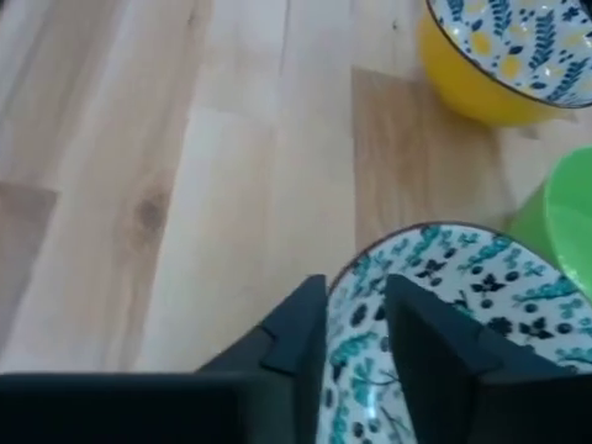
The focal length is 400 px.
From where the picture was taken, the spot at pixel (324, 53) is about 0.247 m away.
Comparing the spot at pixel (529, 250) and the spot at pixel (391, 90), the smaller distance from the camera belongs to the spot at pixel (529, 250).
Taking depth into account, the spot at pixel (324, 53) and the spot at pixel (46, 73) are 0.149 m apart.
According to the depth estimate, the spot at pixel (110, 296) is 0.160 m from the camera.
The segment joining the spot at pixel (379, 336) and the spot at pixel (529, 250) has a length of 0.071 m.
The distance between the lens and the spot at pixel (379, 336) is 0.173 m.
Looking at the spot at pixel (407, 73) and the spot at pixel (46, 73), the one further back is the spot at pixel (407, 73).
